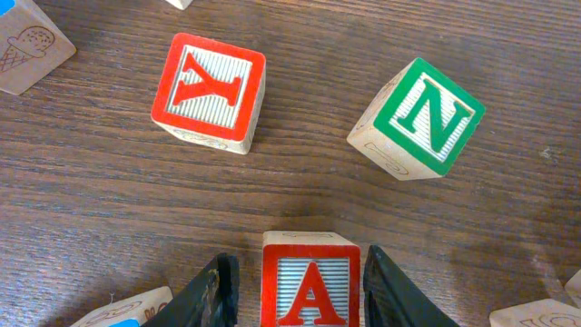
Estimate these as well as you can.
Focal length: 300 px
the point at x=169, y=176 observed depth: 12.1 cm
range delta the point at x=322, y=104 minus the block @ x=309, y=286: 5.3 cm
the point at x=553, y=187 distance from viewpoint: 13.6 cm
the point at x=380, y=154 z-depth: 11.6 cm
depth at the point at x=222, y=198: 12.2 cm
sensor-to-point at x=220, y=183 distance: 12.3 cm
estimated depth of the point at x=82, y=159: 11.9 cm
